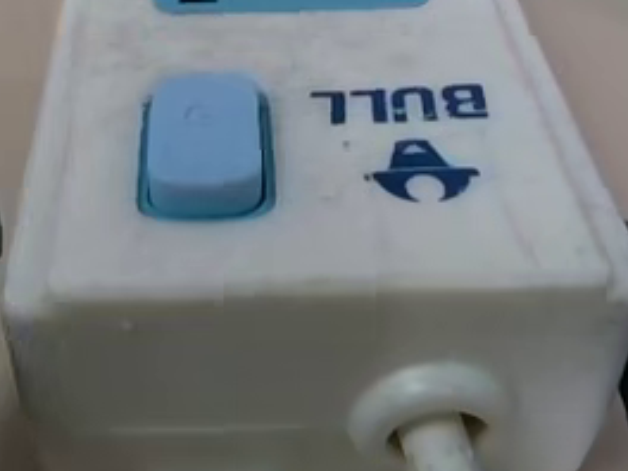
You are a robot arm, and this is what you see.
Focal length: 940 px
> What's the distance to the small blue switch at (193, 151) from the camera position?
Its depth is about 3.3 inches.
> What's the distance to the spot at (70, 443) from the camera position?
Its depth is about 3.5 inches.
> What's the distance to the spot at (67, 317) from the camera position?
Its depth is about 3.0 inches.
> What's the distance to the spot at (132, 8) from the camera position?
Its depth is about 4.2 inches.
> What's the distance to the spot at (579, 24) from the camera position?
Its depth is about 6.8 inches.
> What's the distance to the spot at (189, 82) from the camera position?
Its depth is about 3.6 inches.
